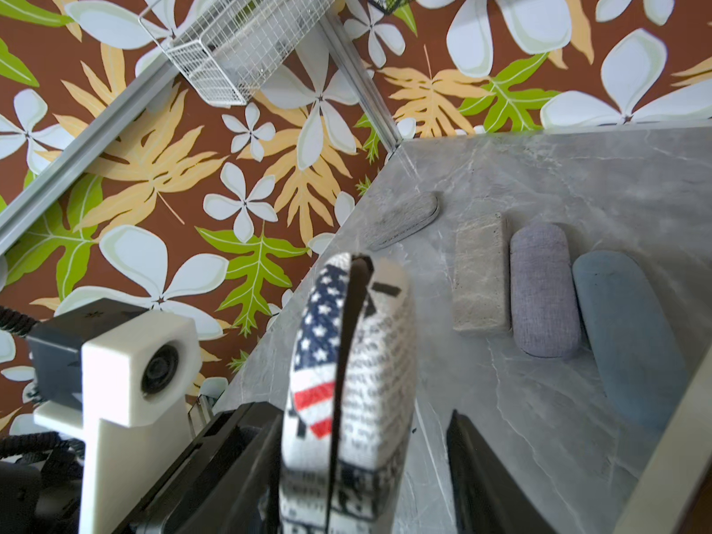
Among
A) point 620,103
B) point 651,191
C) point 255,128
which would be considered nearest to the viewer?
point 651,191

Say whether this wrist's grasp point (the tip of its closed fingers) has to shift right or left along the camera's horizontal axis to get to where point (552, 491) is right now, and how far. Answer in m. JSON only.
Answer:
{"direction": "right", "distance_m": 0.173}

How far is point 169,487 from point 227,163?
54.3 cm

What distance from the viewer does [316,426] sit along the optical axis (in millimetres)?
68

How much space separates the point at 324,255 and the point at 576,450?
0.520 m

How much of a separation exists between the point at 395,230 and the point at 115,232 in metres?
0.469

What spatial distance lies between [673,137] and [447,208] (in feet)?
0.940

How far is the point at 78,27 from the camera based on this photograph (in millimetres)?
413

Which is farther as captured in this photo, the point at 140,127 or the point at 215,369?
the point at 215,369

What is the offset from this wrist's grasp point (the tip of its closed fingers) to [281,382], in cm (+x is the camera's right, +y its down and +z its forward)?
(-13.4, 14.2, 43.9)

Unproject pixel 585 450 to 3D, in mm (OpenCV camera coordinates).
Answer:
(205, 153, 266)

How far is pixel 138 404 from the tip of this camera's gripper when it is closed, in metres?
0.080

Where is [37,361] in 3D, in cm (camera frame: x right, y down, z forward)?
(-10.9, 3.0, 10.3)

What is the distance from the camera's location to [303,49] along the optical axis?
23.98 inches

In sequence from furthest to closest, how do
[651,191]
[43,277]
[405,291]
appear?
1. [43,277]
2. [651,191]
3. [405,291]

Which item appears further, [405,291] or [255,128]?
[255,128]

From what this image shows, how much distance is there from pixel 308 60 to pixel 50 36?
1.301 feet

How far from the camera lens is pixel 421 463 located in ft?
1.109

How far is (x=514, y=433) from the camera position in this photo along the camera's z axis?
0.993 feet

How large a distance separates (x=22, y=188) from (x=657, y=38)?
0.833m

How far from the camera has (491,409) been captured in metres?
0.326

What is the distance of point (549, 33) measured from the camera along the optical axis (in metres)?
0.409

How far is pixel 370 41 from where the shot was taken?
1.981ft

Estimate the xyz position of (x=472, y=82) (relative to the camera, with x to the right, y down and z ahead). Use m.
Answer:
(0.210, -0.309, 0.538)

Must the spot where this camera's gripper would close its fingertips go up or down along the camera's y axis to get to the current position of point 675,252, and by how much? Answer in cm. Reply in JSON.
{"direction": "up", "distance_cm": 6.4}

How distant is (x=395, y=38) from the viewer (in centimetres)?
56.3

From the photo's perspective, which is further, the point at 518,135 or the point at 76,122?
the point at 518,135
